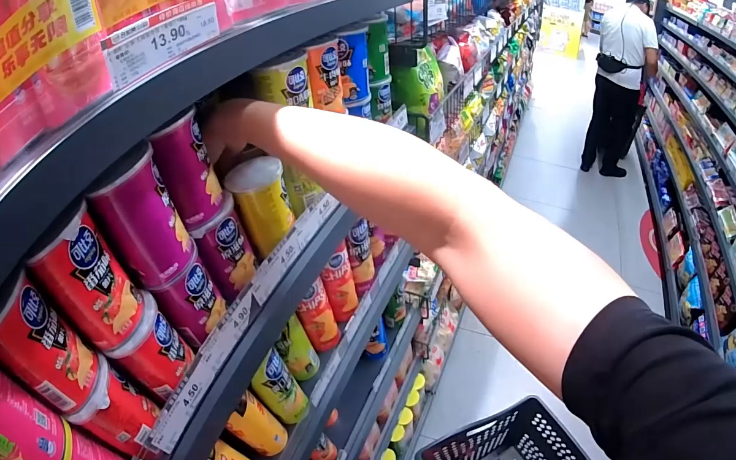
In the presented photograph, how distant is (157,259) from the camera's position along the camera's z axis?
0.290 m

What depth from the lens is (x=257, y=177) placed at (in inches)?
16.63

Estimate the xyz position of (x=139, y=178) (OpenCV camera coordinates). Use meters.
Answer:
(-0.183, -0.044, 0.259)

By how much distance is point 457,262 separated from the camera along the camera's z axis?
0.252 meters

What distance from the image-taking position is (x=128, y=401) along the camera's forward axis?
25.7cm

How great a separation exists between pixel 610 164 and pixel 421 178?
10.468 feet

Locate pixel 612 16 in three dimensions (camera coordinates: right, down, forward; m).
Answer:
(1.662, -1.646, 1.998)

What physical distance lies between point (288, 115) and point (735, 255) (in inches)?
72.91

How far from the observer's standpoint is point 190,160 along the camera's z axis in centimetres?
32.7

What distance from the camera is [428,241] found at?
277mm

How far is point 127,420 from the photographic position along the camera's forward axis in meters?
0.250

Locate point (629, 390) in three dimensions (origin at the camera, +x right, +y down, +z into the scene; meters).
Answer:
(0.136, 0.083, 0.149)

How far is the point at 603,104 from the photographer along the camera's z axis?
2330 millimetres

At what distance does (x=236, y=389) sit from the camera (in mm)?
368

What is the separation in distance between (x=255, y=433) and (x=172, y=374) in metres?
0.230
